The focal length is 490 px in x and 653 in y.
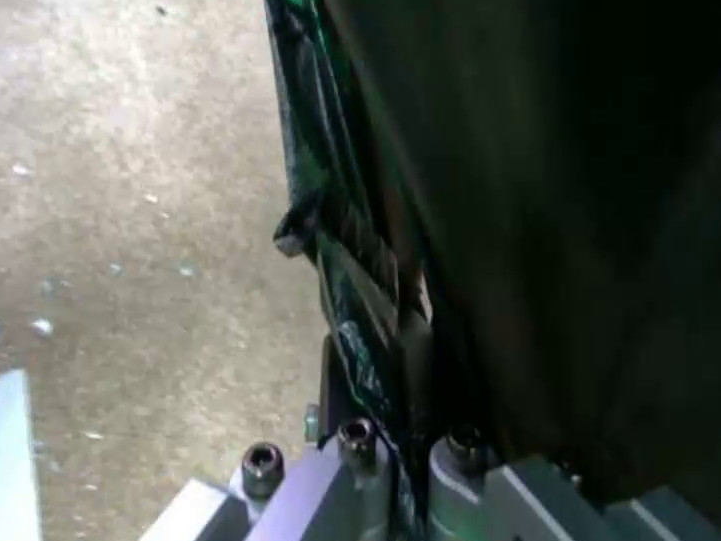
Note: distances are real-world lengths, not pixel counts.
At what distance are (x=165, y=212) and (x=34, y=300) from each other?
105mm

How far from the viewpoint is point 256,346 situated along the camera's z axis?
1.160 feet

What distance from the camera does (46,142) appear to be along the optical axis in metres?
0.40

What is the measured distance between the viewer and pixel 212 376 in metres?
0.34

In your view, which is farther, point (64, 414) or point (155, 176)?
point (155, 176)

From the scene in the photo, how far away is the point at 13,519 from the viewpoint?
0.27 metres

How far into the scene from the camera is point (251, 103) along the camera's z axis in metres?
0.46

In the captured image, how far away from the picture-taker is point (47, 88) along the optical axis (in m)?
0.43

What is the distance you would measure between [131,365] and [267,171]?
6.65 inches

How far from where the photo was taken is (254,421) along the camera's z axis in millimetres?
328

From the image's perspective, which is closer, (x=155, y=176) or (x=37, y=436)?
(x=37, y=436)

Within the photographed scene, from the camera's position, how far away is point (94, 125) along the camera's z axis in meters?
0.42

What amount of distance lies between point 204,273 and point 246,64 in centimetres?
19.1

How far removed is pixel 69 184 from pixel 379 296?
0.36m

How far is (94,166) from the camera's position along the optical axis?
40.0cm

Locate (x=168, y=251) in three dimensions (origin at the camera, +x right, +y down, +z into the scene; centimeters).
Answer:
(-15.0, -1.1, 37.5)

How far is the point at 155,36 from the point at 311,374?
1.036 ft

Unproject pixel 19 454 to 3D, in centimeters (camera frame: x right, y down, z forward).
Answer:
(-21.1, 8.5, 29.0)

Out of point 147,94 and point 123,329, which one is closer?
point 123,329

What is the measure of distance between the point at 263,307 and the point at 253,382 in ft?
0.16

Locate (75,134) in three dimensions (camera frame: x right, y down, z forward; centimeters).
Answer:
(-24.5, -8.8, 41.2)
